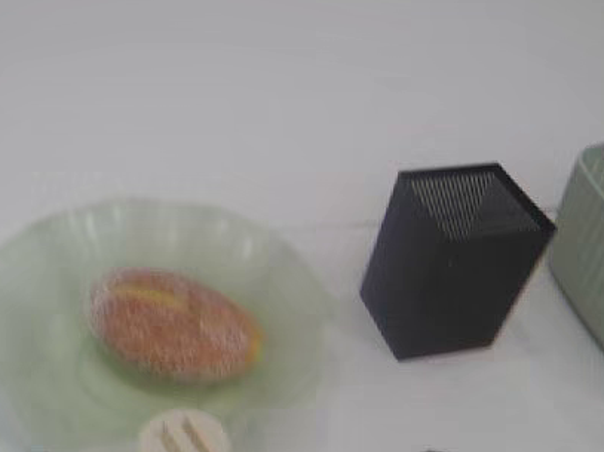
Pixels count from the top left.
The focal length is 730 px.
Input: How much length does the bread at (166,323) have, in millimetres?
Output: 108
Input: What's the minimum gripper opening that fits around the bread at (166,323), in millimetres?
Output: 60
